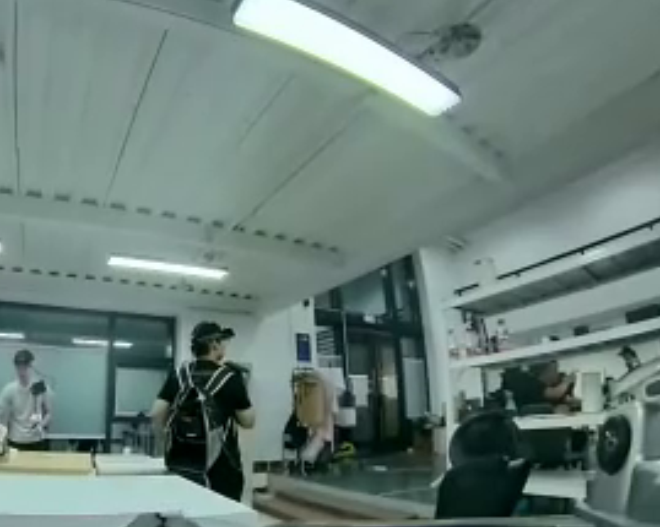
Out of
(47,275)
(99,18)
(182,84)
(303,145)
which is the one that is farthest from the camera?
(47,275)

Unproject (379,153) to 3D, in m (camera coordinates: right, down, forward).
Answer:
(0.378, -0.800, 2.930)

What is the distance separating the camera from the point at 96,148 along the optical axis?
2198 millimetres

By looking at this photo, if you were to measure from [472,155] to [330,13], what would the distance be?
5.082 ft

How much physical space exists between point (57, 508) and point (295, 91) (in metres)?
2.373

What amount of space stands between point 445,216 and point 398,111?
6.234 ft

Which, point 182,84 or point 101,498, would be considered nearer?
point 101,498

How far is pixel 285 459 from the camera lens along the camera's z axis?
4.964 metres

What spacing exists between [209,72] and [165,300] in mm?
3607

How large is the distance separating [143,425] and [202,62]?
167.03 inches

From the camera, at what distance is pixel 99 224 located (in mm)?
2705

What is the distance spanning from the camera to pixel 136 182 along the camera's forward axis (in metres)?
2.636

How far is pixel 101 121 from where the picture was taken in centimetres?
201.8

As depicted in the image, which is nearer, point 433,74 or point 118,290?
point 433,74

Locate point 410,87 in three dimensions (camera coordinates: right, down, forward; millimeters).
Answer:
(426, -842, 1903)

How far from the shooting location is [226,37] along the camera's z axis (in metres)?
1.550

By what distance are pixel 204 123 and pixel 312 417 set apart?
14.033ft

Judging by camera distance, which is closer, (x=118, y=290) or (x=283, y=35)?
(x=283, y=35)

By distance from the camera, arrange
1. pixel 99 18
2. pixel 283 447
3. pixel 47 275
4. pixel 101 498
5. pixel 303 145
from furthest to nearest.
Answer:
pixel 283 447, pixel 47 275, pixel 303 145, pixel 99 18, pixel 101 498

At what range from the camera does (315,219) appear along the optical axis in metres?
3.704

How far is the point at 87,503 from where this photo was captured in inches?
12.71

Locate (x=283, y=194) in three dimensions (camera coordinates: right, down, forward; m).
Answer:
(-0.368, -0.578, 3.219)

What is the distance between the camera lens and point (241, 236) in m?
3.657
